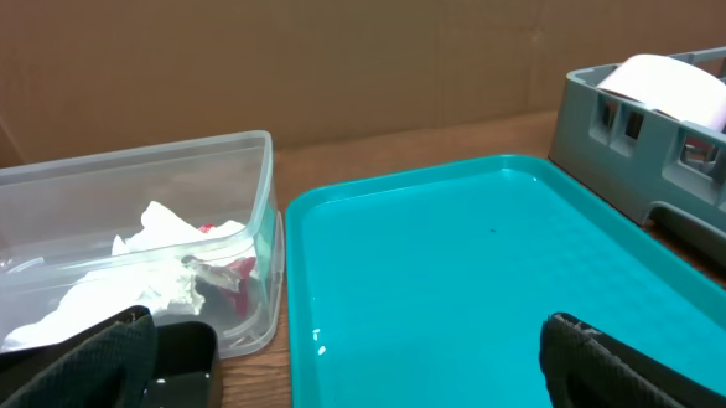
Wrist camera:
the dish rack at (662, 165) horizontal offset from tool tip = 10.6 inches right.
remaining stroke from the jaw tips to the dish rack = 9.7 inches.
